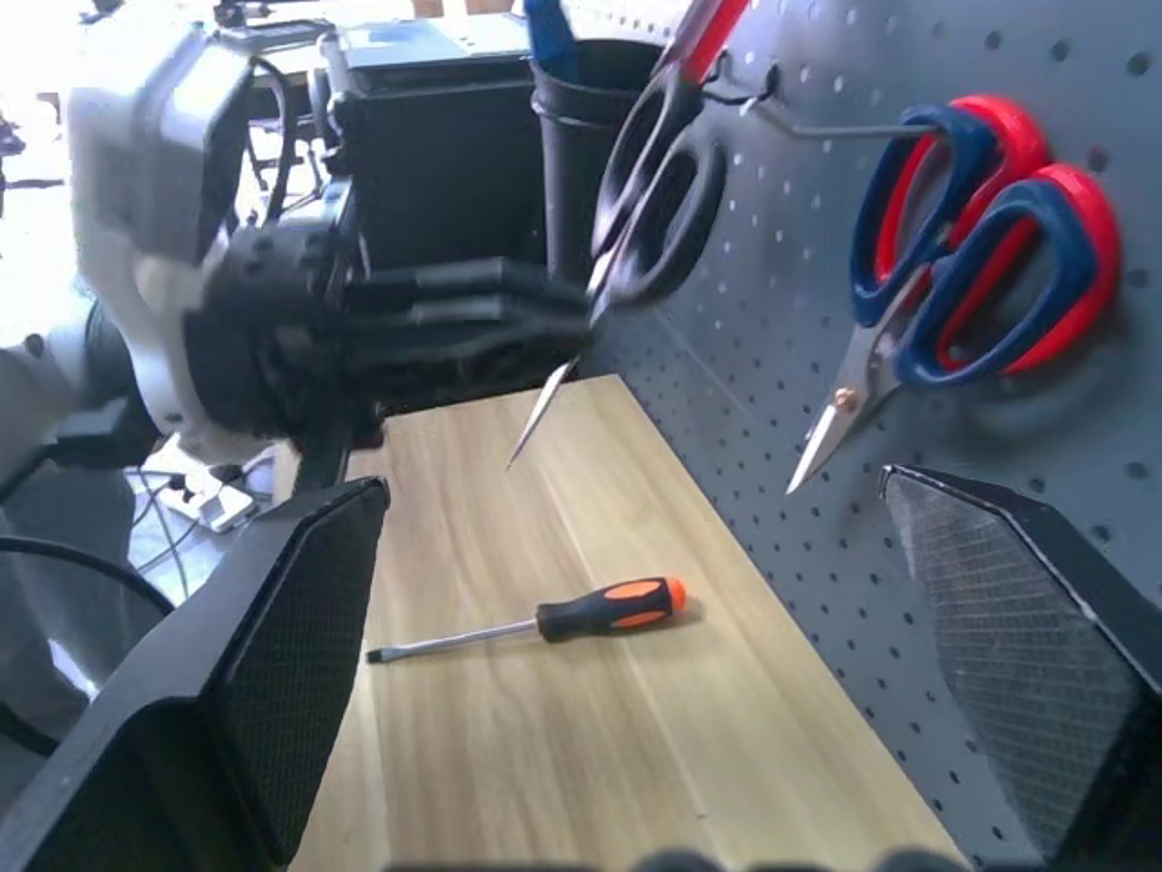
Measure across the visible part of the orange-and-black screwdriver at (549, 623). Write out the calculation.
Real span ≈ 17.4 cm
Edge pixels: (381, 662), (685, 592)
Span in pixels = √((685 - 381)² + (662 - 592)²) = 312 px
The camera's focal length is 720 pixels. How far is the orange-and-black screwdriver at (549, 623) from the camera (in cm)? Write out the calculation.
Depth = focal length × real span / span in pixels = 720 × 17.4 / 312 = 40.2 cm
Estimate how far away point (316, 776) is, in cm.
7.7
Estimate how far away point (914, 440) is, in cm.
28.5
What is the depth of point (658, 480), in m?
0.518
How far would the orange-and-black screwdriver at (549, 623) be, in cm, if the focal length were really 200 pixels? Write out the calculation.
Depth = focal length × real span / span in pixels = 200 × 17.4 / 312 = 11.2 cm
